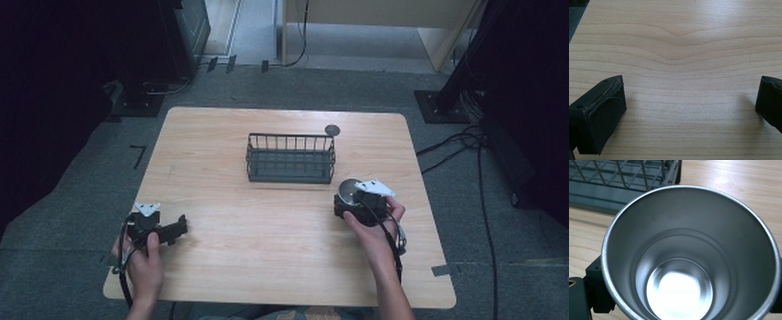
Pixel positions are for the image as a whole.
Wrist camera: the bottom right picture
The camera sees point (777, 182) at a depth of 9.7 in.
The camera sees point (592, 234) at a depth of 7.4 in.
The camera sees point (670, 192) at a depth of 2.9 in.
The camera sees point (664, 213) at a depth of 3.2 in.
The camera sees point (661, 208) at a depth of 3.1 in.
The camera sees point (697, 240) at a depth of 3.7 in.
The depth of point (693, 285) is 4.1 in.
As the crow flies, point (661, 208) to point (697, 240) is 1.2 in.
